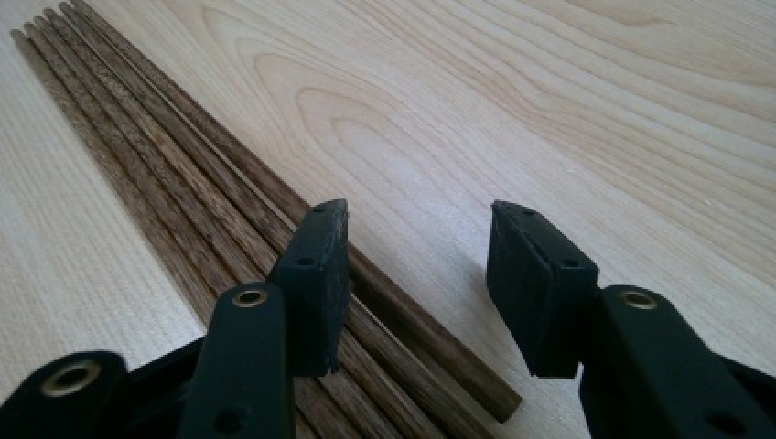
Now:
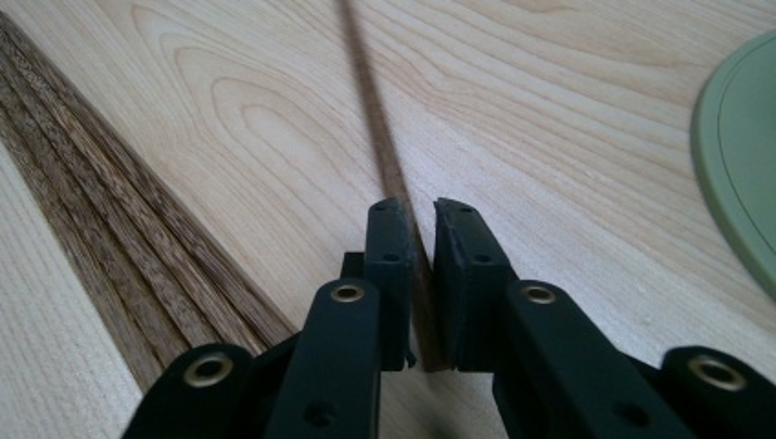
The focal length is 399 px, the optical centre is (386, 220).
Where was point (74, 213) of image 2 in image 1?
[176, 233]
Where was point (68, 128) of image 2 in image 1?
[157, 140]
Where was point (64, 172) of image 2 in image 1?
[160, 188]
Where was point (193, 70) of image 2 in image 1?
[275, 79]
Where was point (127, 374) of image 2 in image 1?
hidden
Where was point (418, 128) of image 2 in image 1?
[520, 149]
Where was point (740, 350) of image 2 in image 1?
out of view
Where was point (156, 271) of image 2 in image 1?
hidden
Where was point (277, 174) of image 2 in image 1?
[379, 194]
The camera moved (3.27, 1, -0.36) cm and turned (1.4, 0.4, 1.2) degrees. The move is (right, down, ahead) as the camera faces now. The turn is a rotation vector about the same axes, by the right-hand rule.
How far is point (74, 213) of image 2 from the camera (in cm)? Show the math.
Same point in image 1: (176, 233)
Lens distortion: small
Corrected for the turn = (176, 233) rotated by (-1.4, -0.4, -1.2) degrees = (173, 247)
Disparity in x = 173 − 74 = 99 px
Pixels from centre = 173 − 386 = -213 px
Depth = (focal length × move right − pixels from centre × move ahead) ÷ disparity = (399 × 3.27 − (-213) × (-0.36)) ÷ 99 = (1304.73 − 76.68) ÷ 99 = 1228.05 ÷ 99 = 12.4 cm
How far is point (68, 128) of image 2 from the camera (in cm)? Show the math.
Same point in image 1: (157, 140)
Lens distortion: small
Corrected for the turn = (157, 140) rotated by (-1.4, -0.4, -1.2) degrees = (153, 155)
Disparity in x = 153 − 68 = 85 px
Pixels from centre = 153 − 386 = -233 px
Depth = (focal length × move right − pixels from centre × move ahead) ÷ disparity = (399 × 3.27 − (-233) × (-0.36)) ÷ 85 = (1304.73 − 83.88) ÷ 85 = 1220.85 ÷ 85 = 14.4 cm
